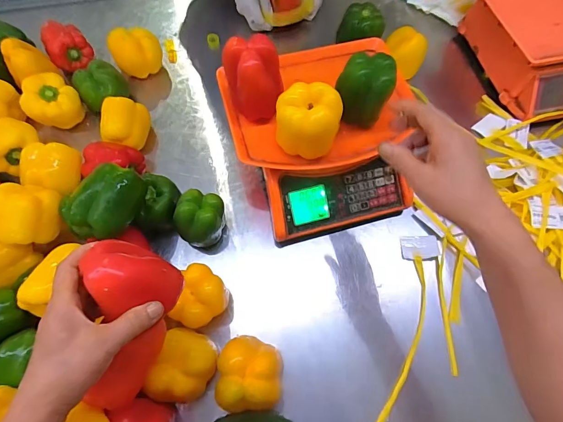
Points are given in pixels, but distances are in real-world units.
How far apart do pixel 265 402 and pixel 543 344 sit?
0.986 feet

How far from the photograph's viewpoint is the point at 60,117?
59.8cm

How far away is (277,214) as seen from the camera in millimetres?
518

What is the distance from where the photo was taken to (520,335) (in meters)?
0.287

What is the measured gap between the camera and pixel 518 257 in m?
0.282

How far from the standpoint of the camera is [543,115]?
648 millimetres

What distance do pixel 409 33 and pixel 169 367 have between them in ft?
2.268

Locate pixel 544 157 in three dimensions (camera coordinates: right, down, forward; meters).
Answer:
(0.487, -0.100, 0.609)

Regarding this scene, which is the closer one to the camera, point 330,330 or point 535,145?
point 535,145

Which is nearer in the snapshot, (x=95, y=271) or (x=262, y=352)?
(x=95, y=271)

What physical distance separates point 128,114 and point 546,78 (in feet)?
2.512

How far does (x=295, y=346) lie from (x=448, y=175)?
0.634 m

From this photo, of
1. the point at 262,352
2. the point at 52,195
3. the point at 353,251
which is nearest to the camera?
the point at 262,352

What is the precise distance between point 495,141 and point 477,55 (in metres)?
0.227

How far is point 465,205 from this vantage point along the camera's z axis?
297 mm

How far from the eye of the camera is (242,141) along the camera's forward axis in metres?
0.494

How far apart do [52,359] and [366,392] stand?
25.82 inches

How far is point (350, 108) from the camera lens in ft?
1.501

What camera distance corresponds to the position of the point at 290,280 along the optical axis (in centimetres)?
82.3

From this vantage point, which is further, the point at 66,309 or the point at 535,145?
the point at 535,145

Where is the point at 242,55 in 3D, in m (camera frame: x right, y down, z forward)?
(-0.049, -0.199, 0.432)

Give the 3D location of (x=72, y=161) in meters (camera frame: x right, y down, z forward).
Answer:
(-0.337, -0.080, 0.554)

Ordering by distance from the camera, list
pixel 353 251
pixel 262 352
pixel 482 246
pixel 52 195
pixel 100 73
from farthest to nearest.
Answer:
pixel 353 251
pixel 100 73
pixel 52 195
pixel 262 352
pixel 482 246
